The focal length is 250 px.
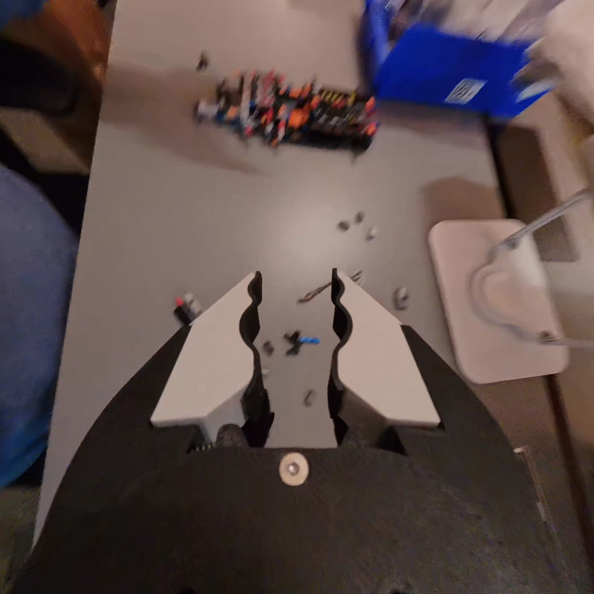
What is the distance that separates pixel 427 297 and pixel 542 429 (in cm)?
21.9

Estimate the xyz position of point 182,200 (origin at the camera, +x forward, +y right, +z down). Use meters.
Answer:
(0.315, -0.144, -0.122)

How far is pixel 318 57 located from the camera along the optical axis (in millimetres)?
404

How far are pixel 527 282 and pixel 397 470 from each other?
0.444 meters

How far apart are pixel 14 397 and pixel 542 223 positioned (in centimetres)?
57.7

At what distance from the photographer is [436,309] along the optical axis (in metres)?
0.335

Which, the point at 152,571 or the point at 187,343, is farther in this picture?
the point at 187,343

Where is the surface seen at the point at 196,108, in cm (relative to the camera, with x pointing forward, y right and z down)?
(33.5, -13.5, -25.3)

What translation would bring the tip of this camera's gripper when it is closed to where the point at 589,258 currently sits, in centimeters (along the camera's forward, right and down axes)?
(24.3, 46.3, -4.6)

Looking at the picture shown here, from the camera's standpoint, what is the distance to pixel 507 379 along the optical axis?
324 millimetres

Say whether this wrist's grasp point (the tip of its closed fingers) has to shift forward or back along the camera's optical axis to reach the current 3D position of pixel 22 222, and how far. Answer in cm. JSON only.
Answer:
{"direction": "forward", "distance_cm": 8.6}

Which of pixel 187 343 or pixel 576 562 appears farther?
pixel 576 562

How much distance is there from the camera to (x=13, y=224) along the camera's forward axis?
22.8cm

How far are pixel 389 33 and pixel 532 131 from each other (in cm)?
30.1

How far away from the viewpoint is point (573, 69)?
21.6cm

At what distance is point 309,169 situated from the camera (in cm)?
35.4

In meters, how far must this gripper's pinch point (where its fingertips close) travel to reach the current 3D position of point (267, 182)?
0.238

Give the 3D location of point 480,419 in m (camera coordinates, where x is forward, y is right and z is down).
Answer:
(0.063, 0.046, 0.031)

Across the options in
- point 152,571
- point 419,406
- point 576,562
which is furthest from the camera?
point 576,562

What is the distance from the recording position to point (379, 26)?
36.5 cm

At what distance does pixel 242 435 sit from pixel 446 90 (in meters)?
0.543

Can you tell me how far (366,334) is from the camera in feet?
0.290

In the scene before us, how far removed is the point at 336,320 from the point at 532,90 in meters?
0.405

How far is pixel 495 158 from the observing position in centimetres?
42.0

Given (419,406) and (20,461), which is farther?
(20,461)

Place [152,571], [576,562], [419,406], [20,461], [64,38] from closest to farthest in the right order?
[152,571] → [419,406] → [20,461] → [576,562] → [64,38]

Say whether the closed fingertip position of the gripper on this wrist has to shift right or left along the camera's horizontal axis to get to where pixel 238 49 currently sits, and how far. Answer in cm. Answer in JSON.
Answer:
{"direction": "left", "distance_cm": 9.0}
